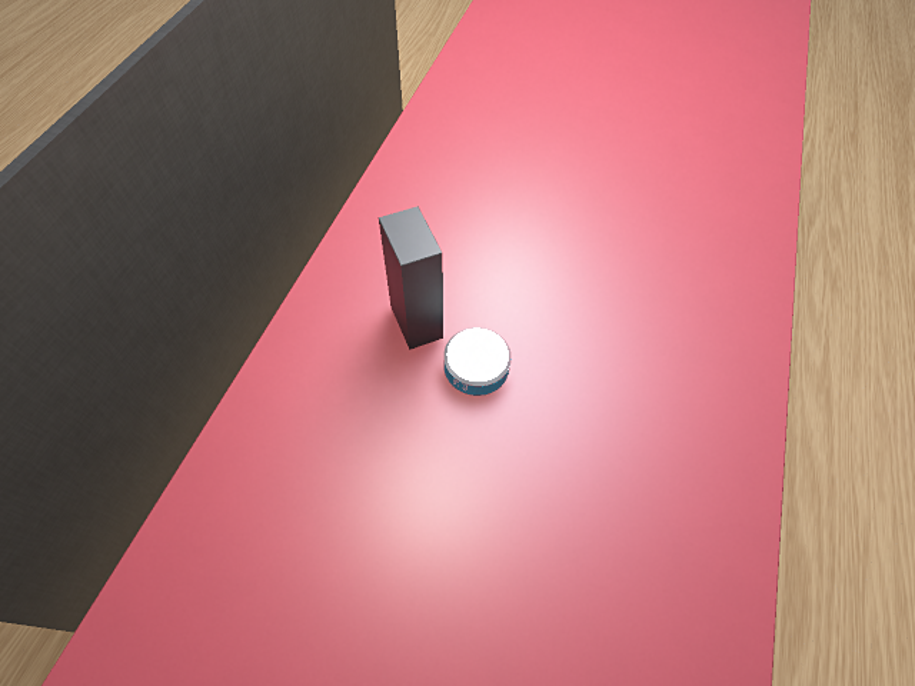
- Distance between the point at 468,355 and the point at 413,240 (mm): 167
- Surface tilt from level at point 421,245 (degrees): 0
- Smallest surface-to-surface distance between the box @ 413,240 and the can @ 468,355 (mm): 19
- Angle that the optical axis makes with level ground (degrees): 59
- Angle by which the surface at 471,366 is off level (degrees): 0
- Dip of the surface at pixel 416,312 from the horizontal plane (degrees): 90
